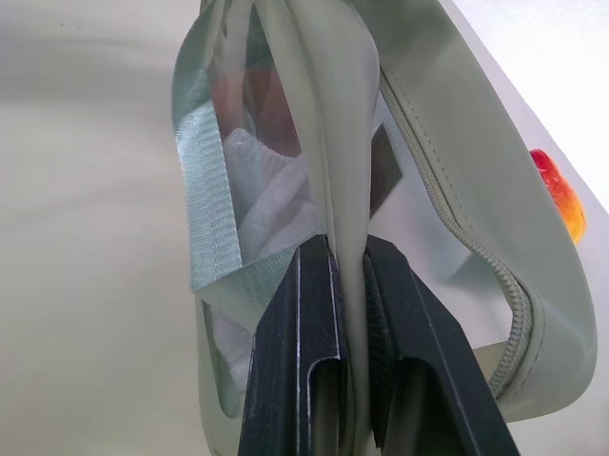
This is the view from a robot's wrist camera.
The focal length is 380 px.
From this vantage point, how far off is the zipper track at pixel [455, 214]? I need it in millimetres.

103

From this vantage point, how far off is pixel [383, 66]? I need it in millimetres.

118

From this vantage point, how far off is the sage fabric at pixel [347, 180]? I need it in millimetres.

83

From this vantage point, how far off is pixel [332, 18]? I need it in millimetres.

100

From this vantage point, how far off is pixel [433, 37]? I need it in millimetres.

116

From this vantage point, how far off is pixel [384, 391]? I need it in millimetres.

62

